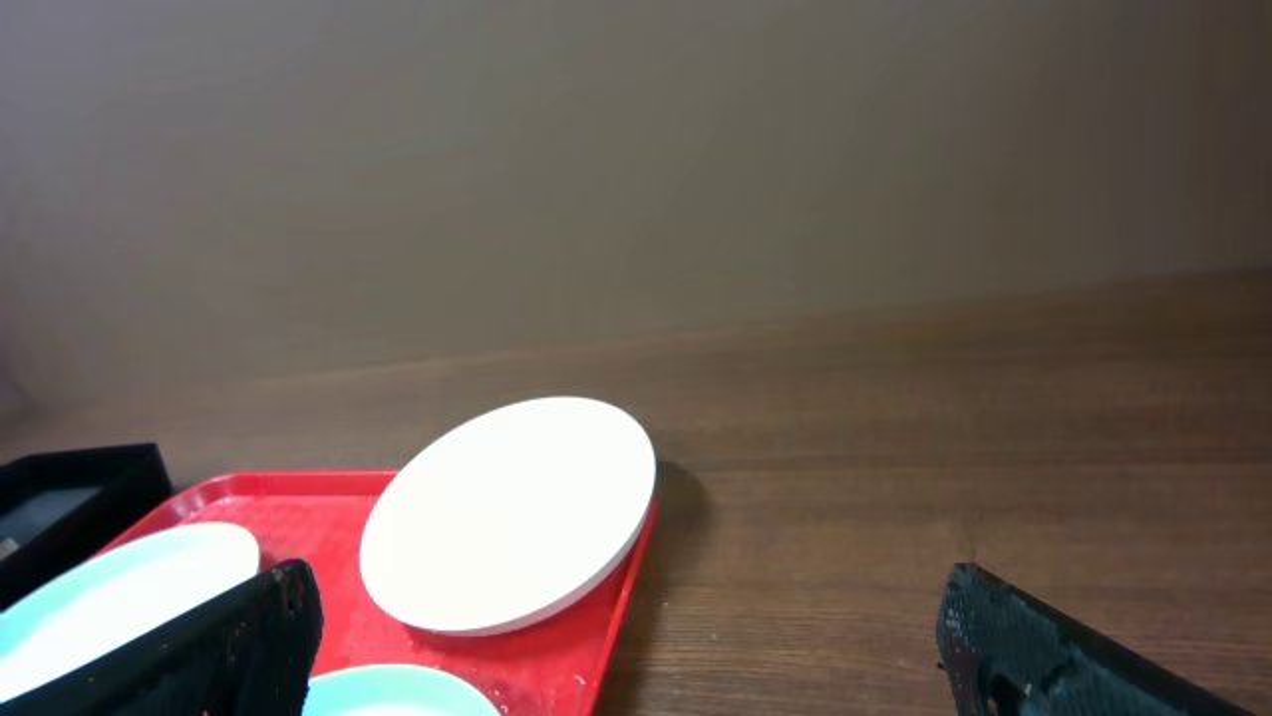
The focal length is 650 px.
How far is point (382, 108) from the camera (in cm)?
58.6
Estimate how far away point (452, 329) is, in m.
0.681
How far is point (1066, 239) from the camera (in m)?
0.523
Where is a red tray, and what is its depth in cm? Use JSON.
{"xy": [537, 667], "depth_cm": 30.9}
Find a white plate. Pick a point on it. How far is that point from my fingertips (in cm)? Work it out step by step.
Where the fingertips would meet: pixel (628, 592), depth ~ 9.5 cm
White plate: pixel (505, 520), depth ~ 41.0 cm
Ahead = object depth - fingertip depth = 41.0 - 9.5 = 31.5 cm
Right of the fingertips ~ -7.9 cm
Down from the fingertips ~ 7.0 cm
Distance = sqrt(ahead**2 + right**2 + down**2) = sqrt(31.5**2 + (-7.9)**2 + 7.0**2) = 33.2 cm
